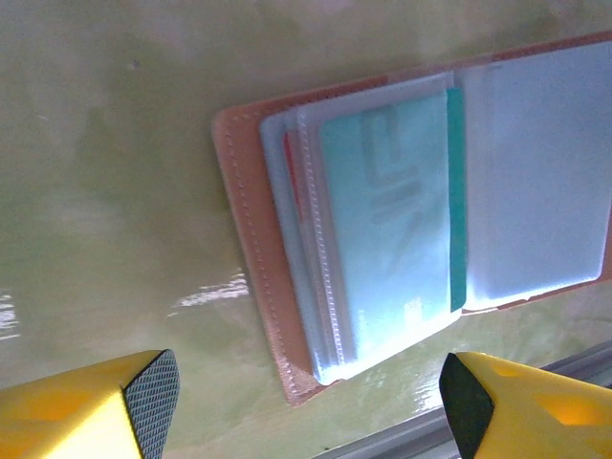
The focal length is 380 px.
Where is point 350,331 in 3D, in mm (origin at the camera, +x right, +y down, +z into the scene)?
(16, 36, 132)

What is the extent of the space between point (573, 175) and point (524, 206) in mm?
22

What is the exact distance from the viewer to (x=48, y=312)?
0.098 meters

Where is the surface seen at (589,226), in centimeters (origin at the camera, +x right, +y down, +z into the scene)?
(12.0, -0.1, 15.7)

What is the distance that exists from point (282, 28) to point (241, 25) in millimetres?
12

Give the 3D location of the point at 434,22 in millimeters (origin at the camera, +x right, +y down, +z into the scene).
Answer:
(43, -70, 126)

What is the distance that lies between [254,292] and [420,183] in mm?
66

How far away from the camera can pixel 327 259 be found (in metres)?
0.120

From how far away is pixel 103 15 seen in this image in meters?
0.086

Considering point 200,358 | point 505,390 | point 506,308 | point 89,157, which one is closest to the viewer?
point 505,390

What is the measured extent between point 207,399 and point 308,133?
3.67 inches

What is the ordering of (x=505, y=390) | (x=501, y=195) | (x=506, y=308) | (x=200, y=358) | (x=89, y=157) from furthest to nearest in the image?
(x=506, y=308) > (x=501, y=195) > (x=200, y=358) > (x=89, y=157) > (x=505, y=390)

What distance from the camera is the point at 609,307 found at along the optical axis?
0.790 feet

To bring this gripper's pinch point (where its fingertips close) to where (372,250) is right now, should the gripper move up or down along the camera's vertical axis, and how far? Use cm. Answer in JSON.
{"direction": "up", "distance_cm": 2.3}

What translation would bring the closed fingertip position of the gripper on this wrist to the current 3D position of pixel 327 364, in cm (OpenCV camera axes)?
(0.7, 1.9, 3.9)

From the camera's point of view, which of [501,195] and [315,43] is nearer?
[315,43]

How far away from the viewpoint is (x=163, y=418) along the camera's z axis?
8.6 centimetres

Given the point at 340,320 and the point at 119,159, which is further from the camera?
the point at 340,320

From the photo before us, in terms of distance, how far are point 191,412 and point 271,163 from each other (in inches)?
3.42

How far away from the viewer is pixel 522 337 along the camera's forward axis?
8.02 inches

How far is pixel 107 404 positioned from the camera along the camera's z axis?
0.064m

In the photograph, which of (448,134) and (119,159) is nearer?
(119,159)

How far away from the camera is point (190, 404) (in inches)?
4.87

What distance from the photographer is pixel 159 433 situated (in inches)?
3.30

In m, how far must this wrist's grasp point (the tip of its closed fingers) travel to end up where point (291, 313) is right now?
0.031

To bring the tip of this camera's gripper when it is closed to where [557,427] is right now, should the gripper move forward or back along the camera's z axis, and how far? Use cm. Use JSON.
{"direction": "back", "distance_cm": 3.8}

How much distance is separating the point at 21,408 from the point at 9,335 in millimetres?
42
